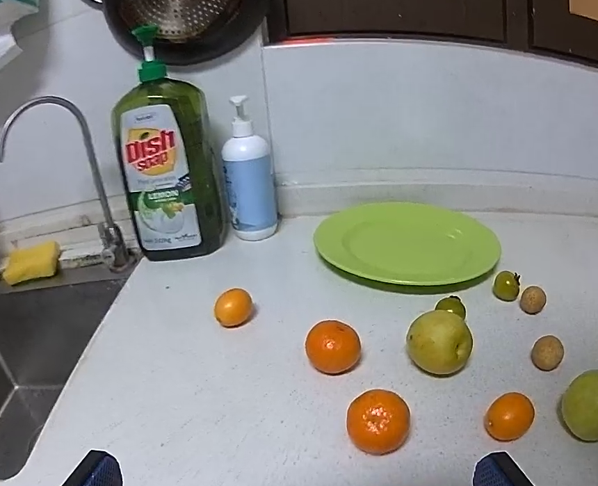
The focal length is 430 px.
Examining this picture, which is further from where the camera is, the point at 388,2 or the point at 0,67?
the point at 388,2

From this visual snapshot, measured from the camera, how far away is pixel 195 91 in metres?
0.486

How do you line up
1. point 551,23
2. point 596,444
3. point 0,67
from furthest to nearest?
point 551,23 > point 0,67 > point 596,444

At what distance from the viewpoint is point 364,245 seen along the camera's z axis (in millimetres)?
514

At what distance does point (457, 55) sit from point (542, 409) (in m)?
0.477

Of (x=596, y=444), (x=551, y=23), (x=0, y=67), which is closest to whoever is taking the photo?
(x=596, y=444)

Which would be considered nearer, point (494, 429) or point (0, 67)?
point (494, 429)

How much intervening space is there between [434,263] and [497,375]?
180 millimetres

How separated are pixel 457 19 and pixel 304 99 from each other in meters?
0.280

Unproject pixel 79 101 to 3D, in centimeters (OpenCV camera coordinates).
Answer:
(-32.2, -22.8, 56.1)

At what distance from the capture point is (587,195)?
0.598m

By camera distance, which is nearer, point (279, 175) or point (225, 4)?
point (225, 4)

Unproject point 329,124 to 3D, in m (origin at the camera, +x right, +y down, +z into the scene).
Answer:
(0.043, -0.169, 0.589)

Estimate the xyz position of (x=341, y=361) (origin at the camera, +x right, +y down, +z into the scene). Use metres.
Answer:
(0.032, 0.088, 0.310)

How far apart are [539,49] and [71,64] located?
28.34 inches

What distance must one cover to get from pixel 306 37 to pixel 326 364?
489 mm

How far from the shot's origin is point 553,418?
25.7 centimetres

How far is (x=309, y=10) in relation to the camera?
0.578 metres

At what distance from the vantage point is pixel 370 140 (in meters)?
0.597

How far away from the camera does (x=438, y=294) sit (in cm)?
41.8

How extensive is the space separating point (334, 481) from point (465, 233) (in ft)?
1.236

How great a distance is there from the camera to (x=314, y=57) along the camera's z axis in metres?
0.547

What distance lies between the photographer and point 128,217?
606mm
